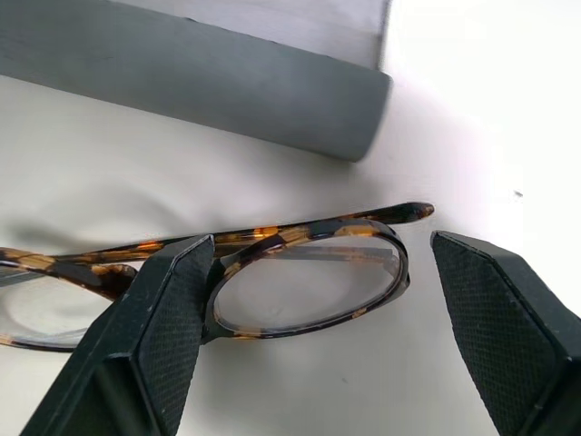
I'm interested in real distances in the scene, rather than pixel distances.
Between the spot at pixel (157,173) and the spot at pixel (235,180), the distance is 1.1 inches.
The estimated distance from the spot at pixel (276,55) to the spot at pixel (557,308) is 3.7 inches.
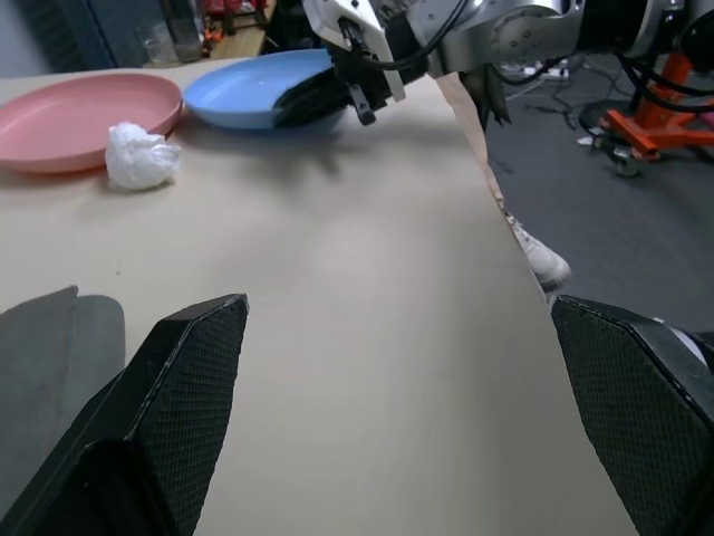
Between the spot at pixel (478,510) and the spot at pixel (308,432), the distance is 3.2 inches.
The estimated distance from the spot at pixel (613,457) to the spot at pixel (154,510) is 3.0 inches.
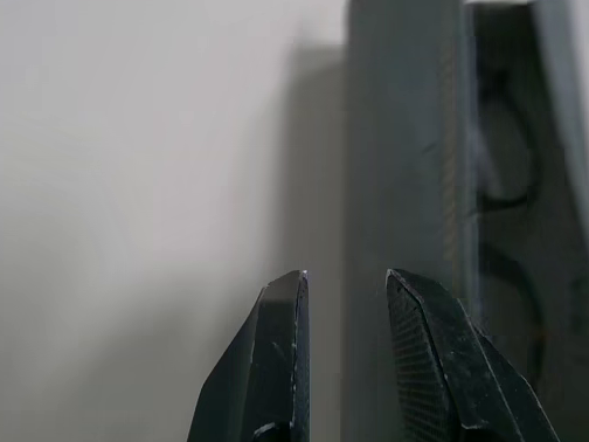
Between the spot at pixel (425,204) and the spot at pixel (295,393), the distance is 2.4 inches.
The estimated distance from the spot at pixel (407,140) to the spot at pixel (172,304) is 3.6 inches.
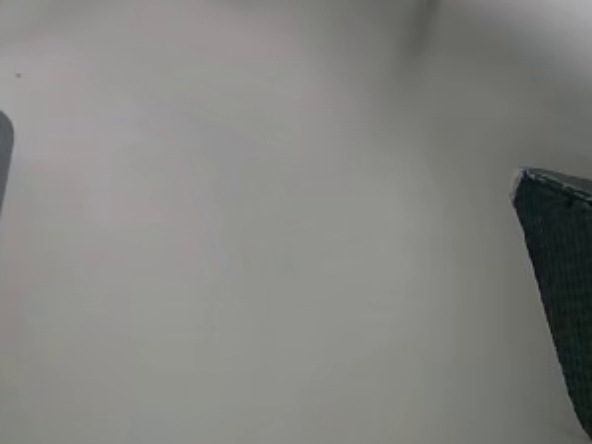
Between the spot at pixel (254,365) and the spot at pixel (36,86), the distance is 6.1 inches.
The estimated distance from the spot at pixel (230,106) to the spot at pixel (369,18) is 3.4 inches.
